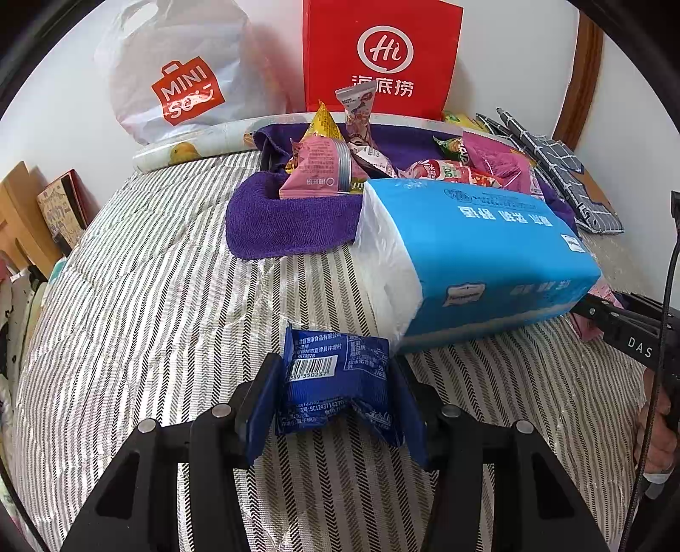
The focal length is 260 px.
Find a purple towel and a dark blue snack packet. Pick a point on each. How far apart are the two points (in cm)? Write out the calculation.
Purple towel: pixel (265, 225), depth ≈ 15.4 cm
Dark blue snack packet: pixel (331, 370), depth ≈ 10.1 cm
Gap across the image ≈ 8.5 cm
Depth gap = 15.4 - 10.1 = 5.3 cm
Distance = √(gap across the image² + depth gap²) = √(8.5² + 5.3²) = 10.0 cm
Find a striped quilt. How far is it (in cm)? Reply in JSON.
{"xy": [154, 322], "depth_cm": 13.4}
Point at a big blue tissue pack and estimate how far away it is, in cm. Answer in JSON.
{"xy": [451, 261], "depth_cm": 9.3}
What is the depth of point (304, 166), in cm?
16.0
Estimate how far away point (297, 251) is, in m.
0.170
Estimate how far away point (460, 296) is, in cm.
9.0
